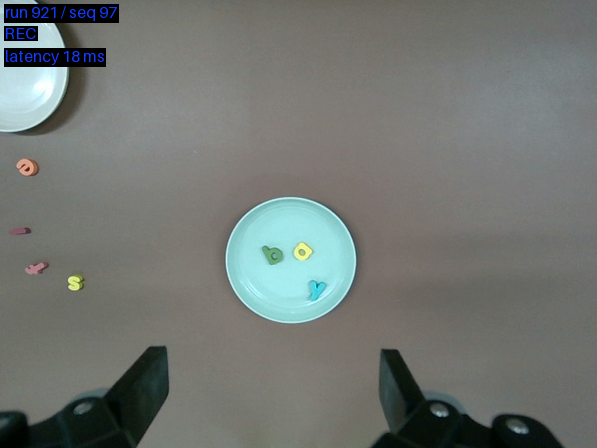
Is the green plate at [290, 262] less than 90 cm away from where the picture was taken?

Yep.

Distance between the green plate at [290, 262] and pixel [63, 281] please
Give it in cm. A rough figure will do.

Around 38 cm.

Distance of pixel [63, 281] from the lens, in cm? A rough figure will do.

Around 60 cm.

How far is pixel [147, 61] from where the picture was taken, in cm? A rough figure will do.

Around 53 cm.

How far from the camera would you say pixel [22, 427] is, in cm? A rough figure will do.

Around 10 cm.

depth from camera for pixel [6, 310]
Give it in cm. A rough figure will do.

Around 61 cm.

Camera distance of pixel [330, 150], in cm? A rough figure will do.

Around 54 cm.

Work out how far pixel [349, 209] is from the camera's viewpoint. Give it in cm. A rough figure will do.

Around 56 cm.

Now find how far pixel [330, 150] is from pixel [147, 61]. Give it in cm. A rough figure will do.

Around 30 cm.

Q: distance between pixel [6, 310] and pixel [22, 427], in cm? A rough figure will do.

Around 67 cm.

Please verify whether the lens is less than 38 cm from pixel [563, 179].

Nope.

